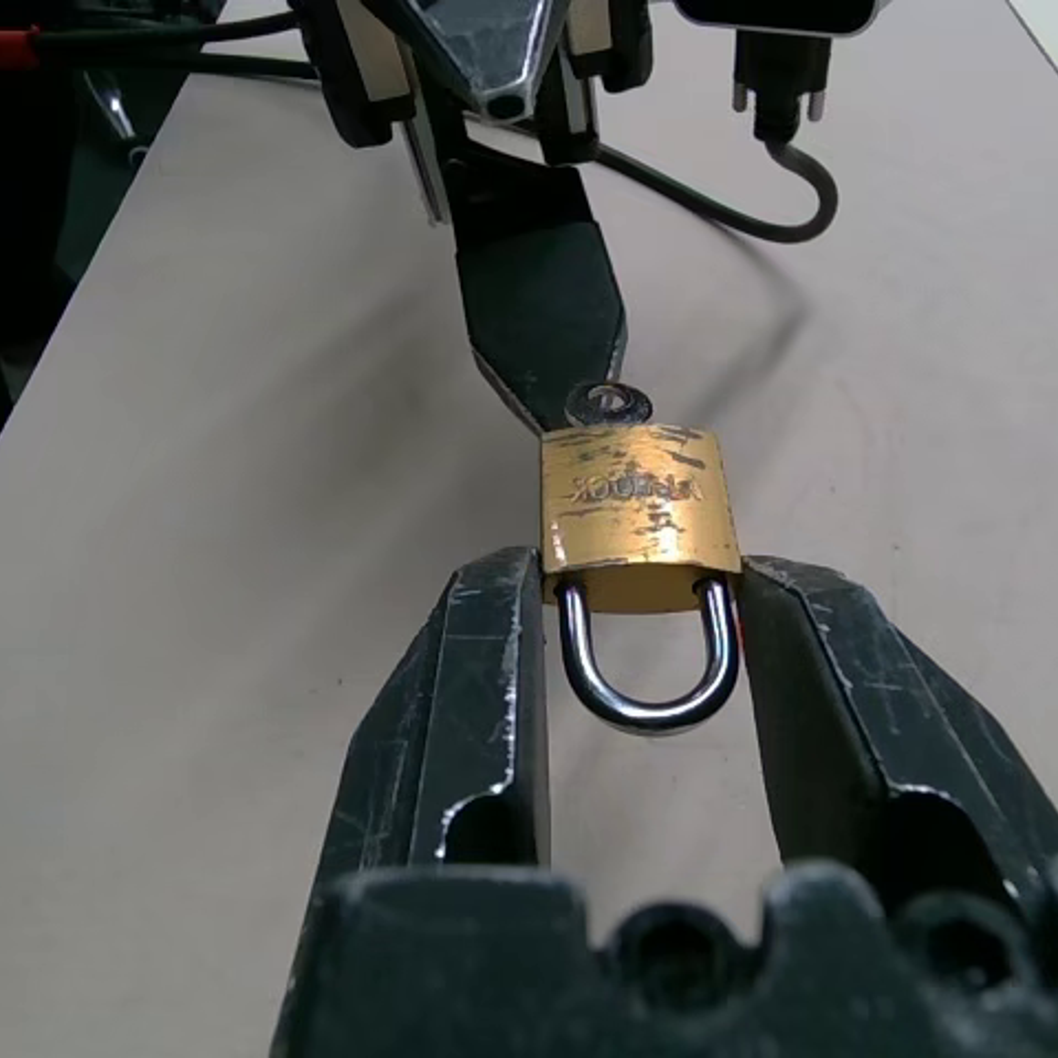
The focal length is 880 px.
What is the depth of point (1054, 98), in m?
0.43
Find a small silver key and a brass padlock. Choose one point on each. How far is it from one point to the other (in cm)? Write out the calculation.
Small silver key: at (600, 404), depth ≈ 14.3 cm
Brass padlock: at (638, 514), depth ≈ 10.8 cm
Gap in the image plane ≈ 1.9 cm
Depth gap = 14.3 − 10.8 = 3.5 cm
Distance = √(gap in the image plane² + depth gap²) = √(1.9² + 3.5²) = 4.0 cm
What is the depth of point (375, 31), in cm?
15.2
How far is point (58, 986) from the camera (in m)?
0.14
